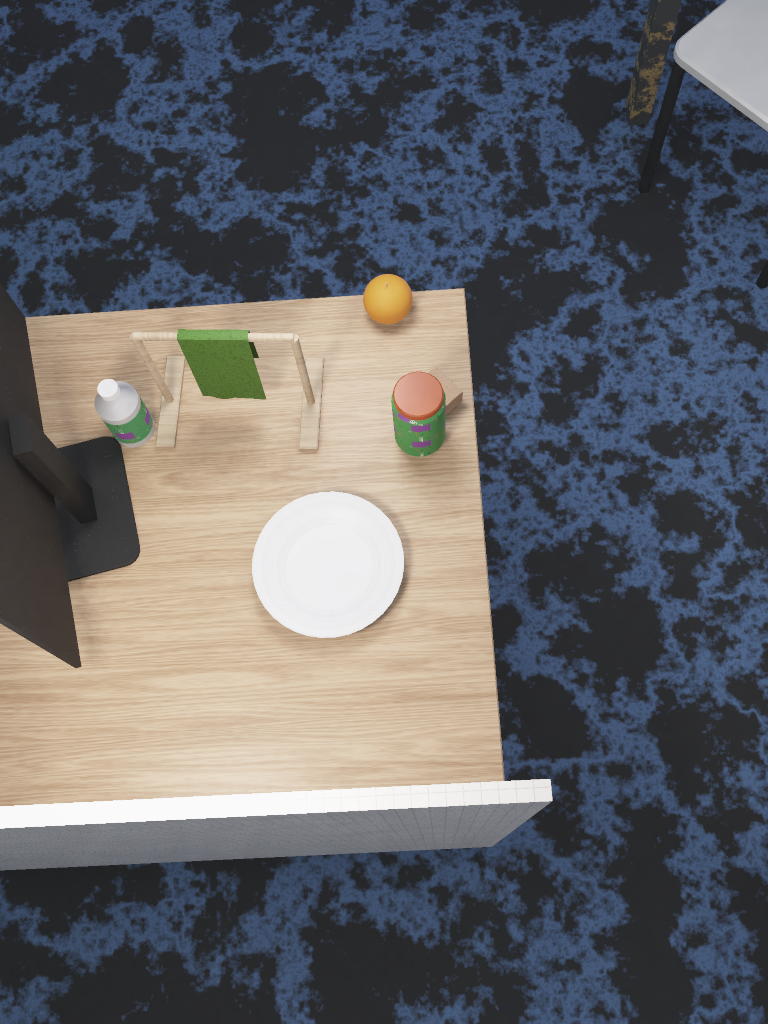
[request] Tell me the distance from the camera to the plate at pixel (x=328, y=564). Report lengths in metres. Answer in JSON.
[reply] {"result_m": 1.55}
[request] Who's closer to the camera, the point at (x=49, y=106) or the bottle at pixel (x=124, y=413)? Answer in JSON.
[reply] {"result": "bottle at pixel (x=124, y=413)"}
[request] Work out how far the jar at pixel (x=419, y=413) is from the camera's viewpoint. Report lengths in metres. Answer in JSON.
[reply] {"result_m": 1.47}
